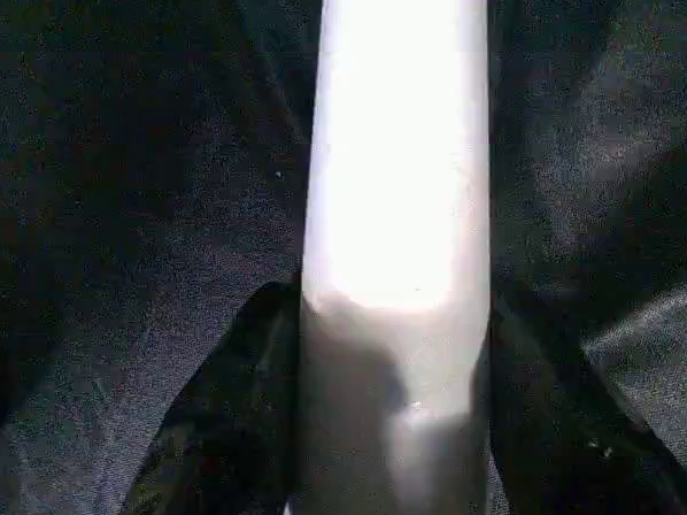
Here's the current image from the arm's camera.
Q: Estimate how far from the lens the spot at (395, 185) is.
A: around 0.082 m
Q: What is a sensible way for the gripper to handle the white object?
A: Grip both sides gently and evenly
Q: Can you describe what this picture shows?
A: A brightly lit, long white object stands out against dark, wrinkled material, with dark gripper fingers on either side of it.
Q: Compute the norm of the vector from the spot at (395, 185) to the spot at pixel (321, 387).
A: around 0.040 m
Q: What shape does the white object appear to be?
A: Long, straight and tube-like
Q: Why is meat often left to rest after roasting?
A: Resting helps the meat hold on to more of its juices when it is cut.
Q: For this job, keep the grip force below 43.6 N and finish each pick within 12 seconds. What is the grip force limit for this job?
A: 43.6 N
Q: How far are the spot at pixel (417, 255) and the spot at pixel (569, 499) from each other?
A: around 0.044 m
